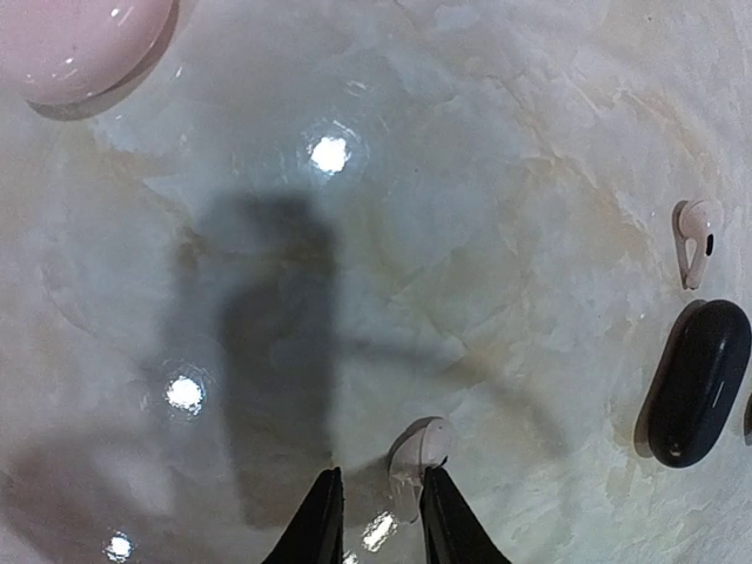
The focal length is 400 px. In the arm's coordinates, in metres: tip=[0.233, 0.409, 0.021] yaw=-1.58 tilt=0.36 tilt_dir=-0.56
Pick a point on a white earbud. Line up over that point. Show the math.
White earbud: pixel (418, 452)
Where the gripper would land: (374, 465)
Offset right in the image ≈ 0.012 m
Offset up in the image ≈ 0.003 m
Image right, in the arm's axes = (cos(yaw), sin(yaw)) = (cos(-1.58), sin(-1.58)) = (-0.009, -1.000)
Image up, in the arm's axes = (-sin(yaw), cos(yaw)) = (1.000, -0.009)
Move = offset right × image right + offset up × image up = 0.012 × (-0.009, -1.000) + 0.003 × (1.000, -0.009) = (0.003, -0.012) m
New position = tip + move = (0.233, 0.409) + (0.003, -0.012) = (0.236, 0.397) m
Length of the move = √(0.003² + (-0.012)²) = 0.012 m
Lined up already (within 0.02 m)? 0.012 < 0.02, so yes
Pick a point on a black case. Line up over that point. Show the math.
Black case: pixel (696, 383)
Where the gripper would land: (374, 465)
Offset right in the image ≈ 0.111 m
Offset up in the image ≈ 0.012 m
Image right, in the arm's axes = (cos(yaw), sin(yaw)) = (cos(-1.58), sin(-1.58)) = (-0.009, -1.000)
Image up, in the arm's axes = (-sin(yaw), cos(yaw)) = (1.000, -0.009)
Move = offset right × image right + offset up × image up = 0.111 × (-0.009, -1.000) + 0.012 × (1.000, -0.009) = (0.011, -0.111) m
New position = tip + move = (0.233, 0.409) + (0.011, -0.111) = (0.244, 0.298) m
Length of the move = √(0.011² + (-0.111)²) = 0.112 m
Lined up already (within 0.02 m)? 0.112 ≥ 0.02, so no
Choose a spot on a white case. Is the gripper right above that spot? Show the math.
White case: pixel (71, 41)
Where the gripper would land: (374, 465)
Offset right in the image ≈ -0.066 m
Offset up in the image ≈ 0.106 m
Image right, in the arm's axes = (cos(yaw), sin(yaw)) = (cos(-1.58), sin(-1.58)) = (-0.009, -1.000)
Image up, in the arm's axes = (-sin(yaw), cos(yaw)) = (1.000, -0.009)
Move = offset right × image right + offset up × image up = -0.066 × (-0.009, -1.000) + 0.106 × (1.000, -0.009) = (0.107, 0.065) m
New position = tip + move = (0.233, 0.409) + (0.107, 0.065) = (0.340, 0.474) m
Length of the move = √(0.107² + 0.065²) = 0.125 m
Lined up (within 0.02 m)? 0.125 ≥ 0.02, so no
